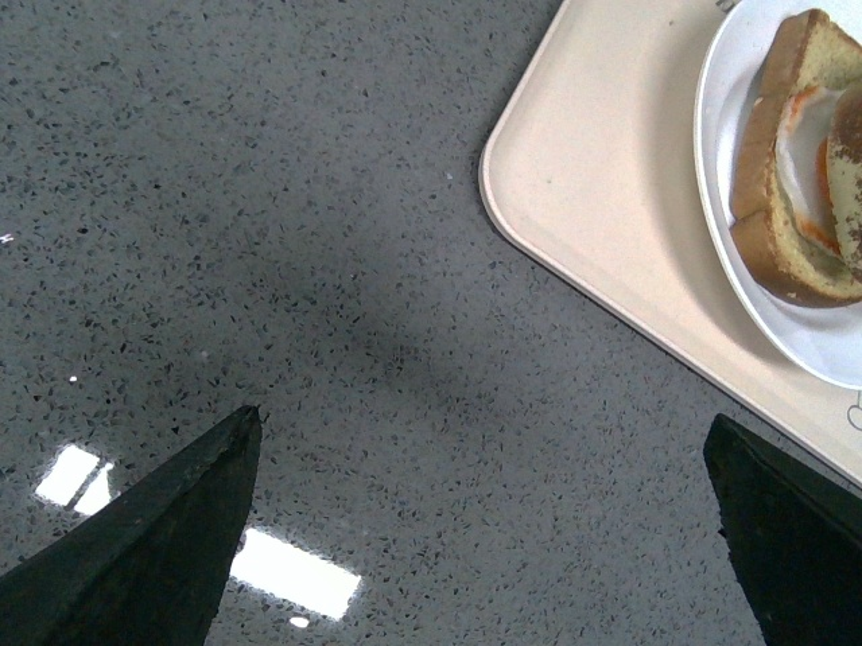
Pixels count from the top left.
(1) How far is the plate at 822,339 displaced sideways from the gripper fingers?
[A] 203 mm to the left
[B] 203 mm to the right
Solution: [B] 203 mm to the right
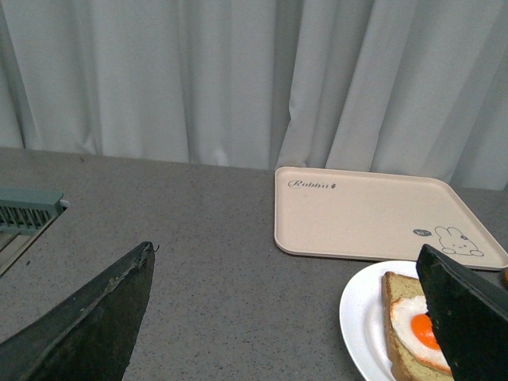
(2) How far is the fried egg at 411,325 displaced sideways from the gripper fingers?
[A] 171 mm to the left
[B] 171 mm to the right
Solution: [B] 171 mm to the right
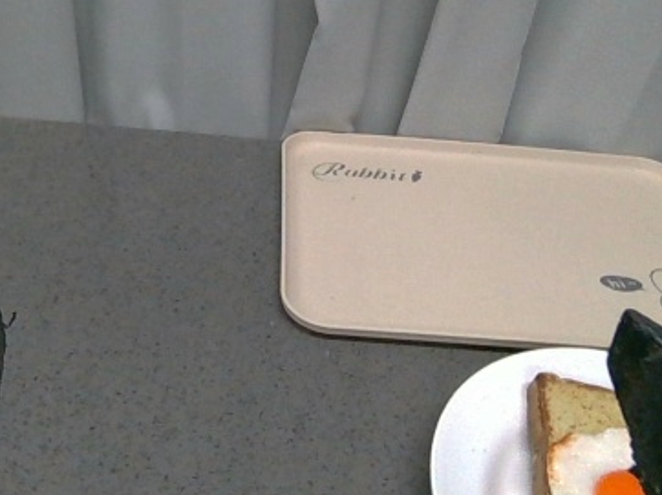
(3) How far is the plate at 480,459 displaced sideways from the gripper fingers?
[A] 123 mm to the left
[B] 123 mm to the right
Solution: [B] 123 mm to the right
